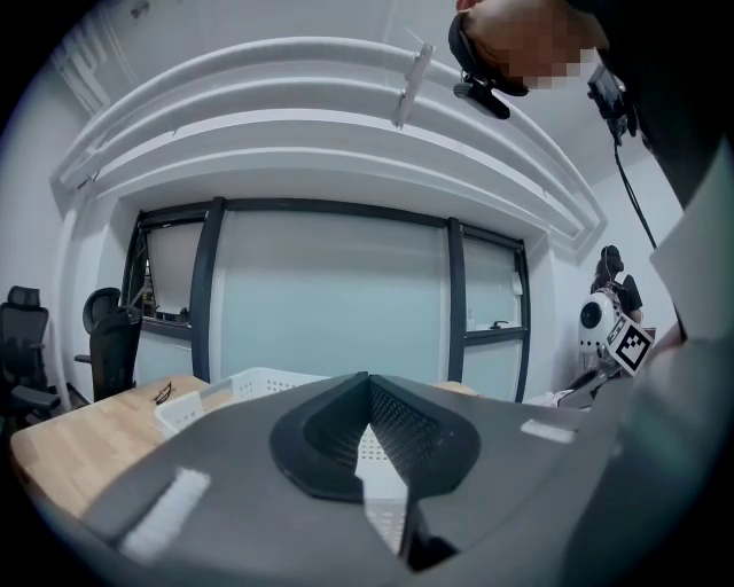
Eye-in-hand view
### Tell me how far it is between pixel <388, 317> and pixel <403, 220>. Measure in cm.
70.1

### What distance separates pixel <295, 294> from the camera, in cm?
104.0

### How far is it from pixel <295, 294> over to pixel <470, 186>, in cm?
137.7

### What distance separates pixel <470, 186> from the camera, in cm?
97.2

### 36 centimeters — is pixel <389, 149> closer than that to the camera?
nope

